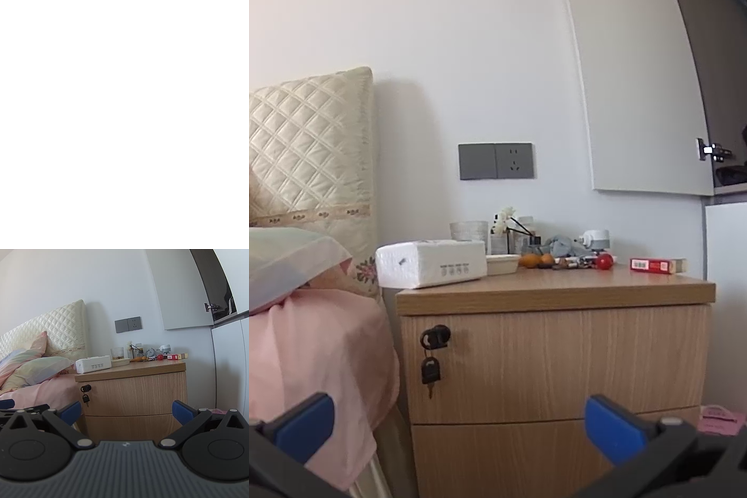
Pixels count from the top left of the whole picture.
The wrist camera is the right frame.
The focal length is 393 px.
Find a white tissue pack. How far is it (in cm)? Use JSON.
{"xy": [432, 264], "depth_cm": 50.6}
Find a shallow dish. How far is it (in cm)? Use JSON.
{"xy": [502, 264], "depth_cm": 66.1}
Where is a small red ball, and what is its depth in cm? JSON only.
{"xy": [604, 260], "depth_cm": 67.4}
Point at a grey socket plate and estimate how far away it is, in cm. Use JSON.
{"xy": [495, 161], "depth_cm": 87.8}
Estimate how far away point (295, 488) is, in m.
0.064
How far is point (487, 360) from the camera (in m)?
0.474
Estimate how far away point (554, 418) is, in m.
0.482
